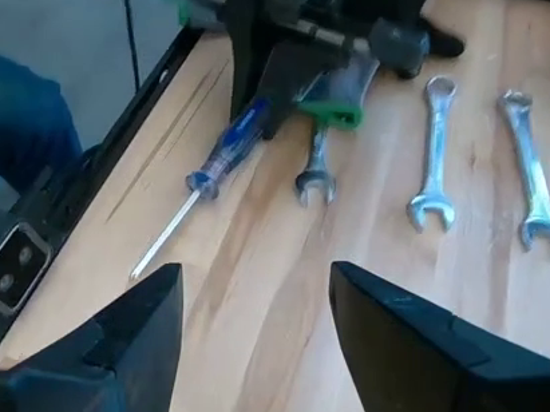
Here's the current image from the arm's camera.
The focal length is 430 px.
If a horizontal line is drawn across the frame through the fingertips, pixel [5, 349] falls below it.
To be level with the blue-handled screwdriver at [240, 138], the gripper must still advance 203 millimeters.
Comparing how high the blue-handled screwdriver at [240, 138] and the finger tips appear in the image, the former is higher.
